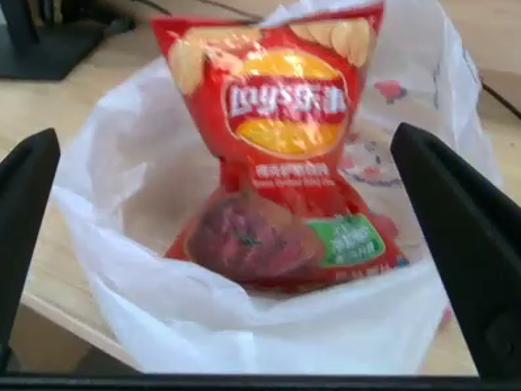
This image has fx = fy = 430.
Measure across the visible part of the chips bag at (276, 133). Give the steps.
Actual size ~ 16.1 cm
Opposite edges: (270, 28), (286, 290)
Apparent size = sqrt((286 - 270)**2 + (290 - 28)**2) = 262 px
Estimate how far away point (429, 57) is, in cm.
34.3
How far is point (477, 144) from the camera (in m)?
0.29
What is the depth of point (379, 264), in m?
0.25
